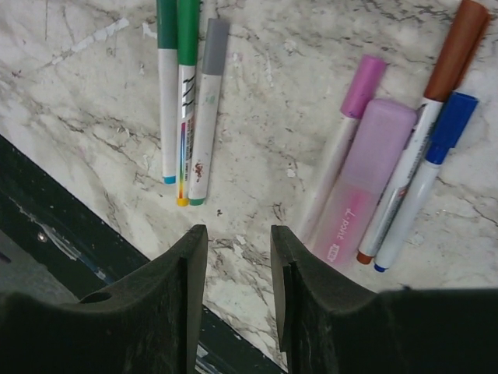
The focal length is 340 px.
Q: Which side of the lilac marker at [370, 70] would I tap, right or left as seen in the image, to move it closer to the blue cap at [460, 105]?
A: Left
Q: Is the blue cap at [460, 105] inside a full-height crop that spans from the image's right edge to the gripper?
A: Yes
Q: Suppose a hand passes sideways just in front of the lens, blocking the white marker at [217, 25] earlier than the lilac marker at [370, 70]. From which side, right or left, did it enter?
A: Left
